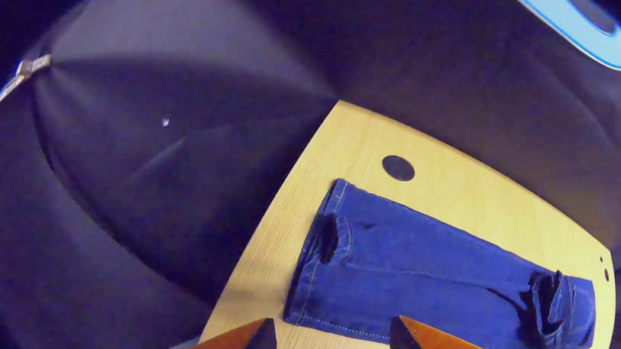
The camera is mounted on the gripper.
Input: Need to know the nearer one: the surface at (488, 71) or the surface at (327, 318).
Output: surface at (327, 318)
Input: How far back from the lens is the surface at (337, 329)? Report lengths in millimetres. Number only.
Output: 183
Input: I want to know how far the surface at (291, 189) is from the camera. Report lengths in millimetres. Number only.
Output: 315
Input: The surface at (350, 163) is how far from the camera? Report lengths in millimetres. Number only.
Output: 364
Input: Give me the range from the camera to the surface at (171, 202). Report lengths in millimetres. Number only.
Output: 406
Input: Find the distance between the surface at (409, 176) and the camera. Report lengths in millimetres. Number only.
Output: 358
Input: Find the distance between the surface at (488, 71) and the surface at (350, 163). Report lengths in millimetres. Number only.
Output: 258
